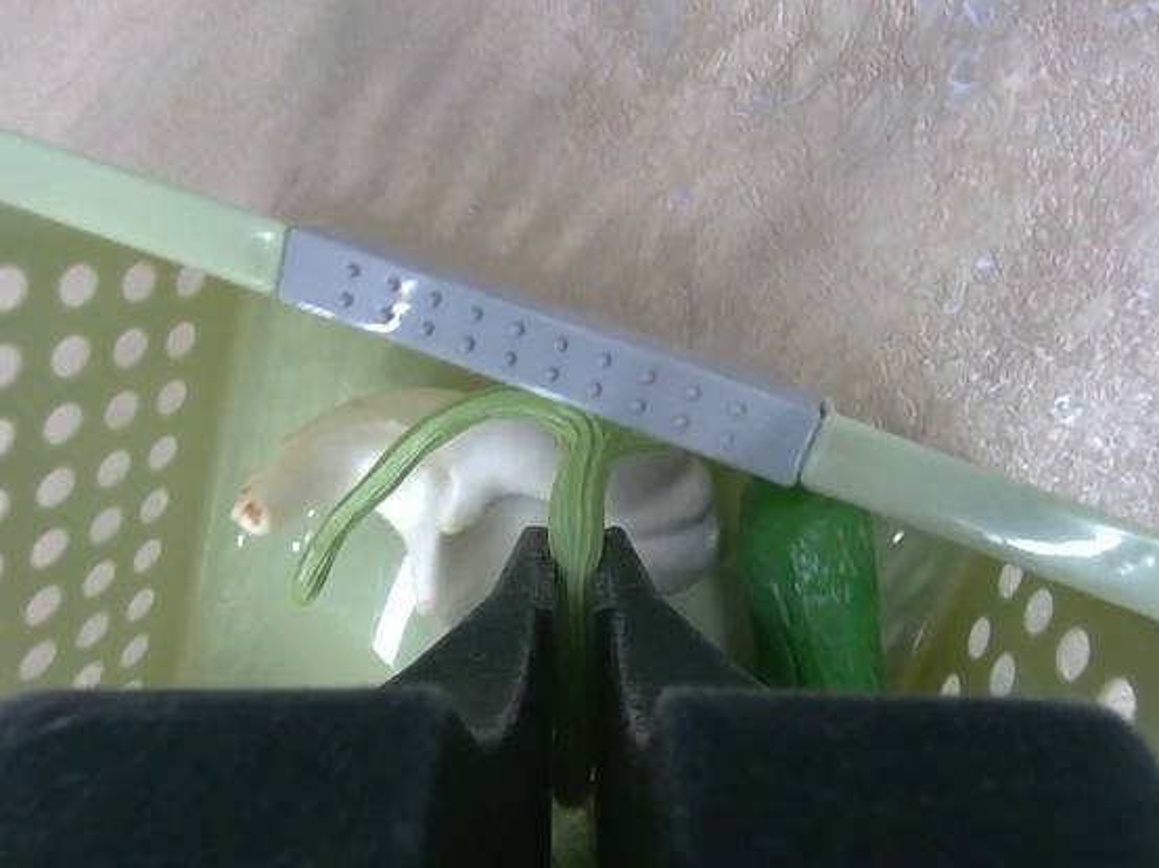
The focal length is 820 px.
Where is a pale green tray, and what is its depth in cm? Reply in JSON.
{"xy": [88, 189], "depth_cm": 12.0}
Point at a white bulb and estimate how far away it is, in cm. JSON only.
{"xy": [465, 482], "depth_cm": 16.1}
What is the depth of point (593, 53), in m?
0.18
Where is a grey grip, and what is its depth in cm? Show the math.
Location: (549, 356)
Opposite edges: (283, 268), (809, 445)
Span in pixels = √((809 − 283)² + (445 − 268)²) = 555 px
Real span ≈ 7.7 cm
Distance from the camera = focal length × real span / span in pixels = 820 × 7.7 / 555 = 11.4 cm
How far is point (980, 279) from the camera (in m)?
0.18
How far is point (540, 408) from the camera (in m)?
0.14
